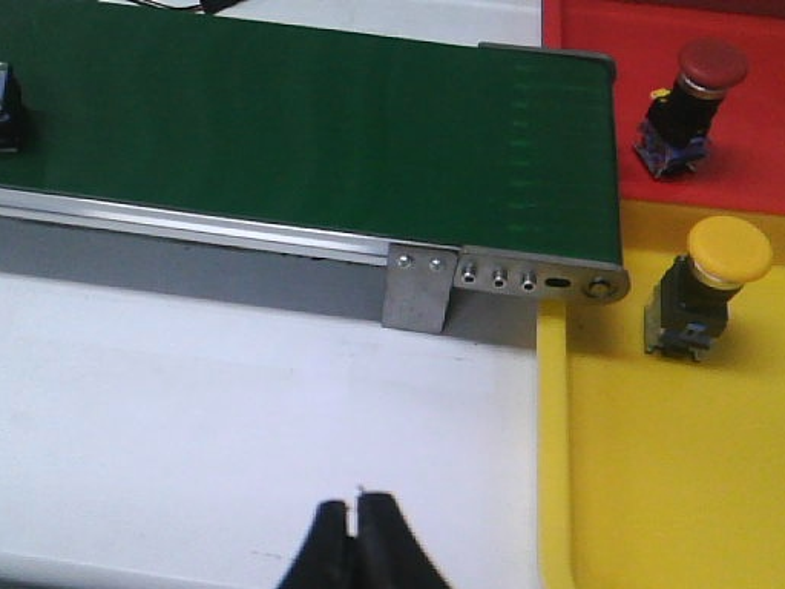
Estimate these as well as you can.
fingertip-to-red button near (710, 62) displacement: 7.6 inches right, 2.8 inches up, 13.7 inches forward.
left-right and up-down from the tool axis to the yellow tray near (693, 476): 6.3 inches right, 4.5 inches down.
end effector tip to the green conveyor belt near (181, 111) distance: 13.2 inches.
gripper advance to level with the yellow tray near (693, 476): 8.8 inches.
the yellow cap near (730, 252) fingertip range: 11.6 inches.
